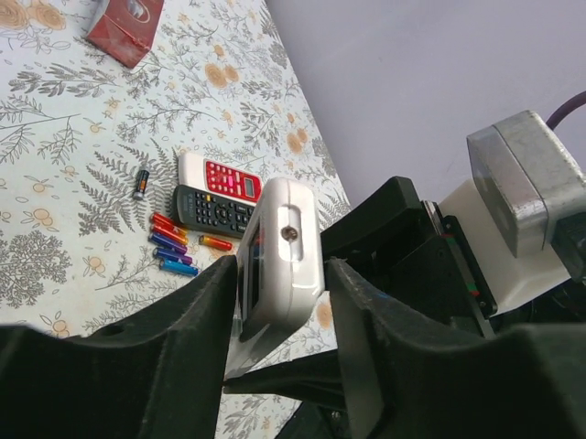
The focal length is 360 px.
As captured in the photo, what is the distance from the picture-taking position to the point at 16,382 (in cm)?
3.6

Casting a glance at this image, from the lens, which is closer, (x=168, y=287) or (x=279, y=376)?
(x=279, y=376)

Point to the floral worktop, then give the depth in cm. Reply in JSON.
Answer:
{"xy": [73, 119], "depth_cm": 34.9}

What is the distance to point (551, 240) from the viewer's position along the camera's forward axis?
0.395ft

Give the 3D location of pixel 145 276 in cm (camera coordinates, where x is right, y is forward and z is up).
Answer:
(-14.1, 35.8, -5.4)

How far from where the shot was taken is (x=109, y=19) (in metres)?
0.363

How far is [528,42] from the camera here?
563mm

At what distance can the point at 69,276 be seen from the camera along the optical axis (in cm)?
30.5

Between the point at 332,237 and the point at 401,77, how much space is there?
589 millimetres

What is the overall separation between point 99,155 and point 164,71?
165 mm

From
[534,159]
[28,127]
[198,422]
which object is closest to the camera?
[198,422]

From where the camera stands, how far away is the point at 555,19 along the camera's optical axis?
0.541 m

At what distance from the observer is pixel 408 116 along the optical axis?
686 mm

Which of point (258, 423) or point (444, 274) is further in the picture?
point (258, 423)

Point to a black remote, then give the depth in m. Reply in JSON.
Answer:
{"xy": [212, 210], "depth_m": 0.421}

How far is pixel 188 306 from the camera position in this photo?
9.3 centimetres

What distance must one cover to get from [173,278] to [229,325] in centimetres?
26.3

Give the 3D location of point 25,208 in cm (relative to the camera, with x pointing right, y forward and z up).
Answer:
(-21.6, 29.4, 1.2)

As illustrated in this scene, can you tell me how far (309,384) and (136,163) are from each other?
0.303 metres
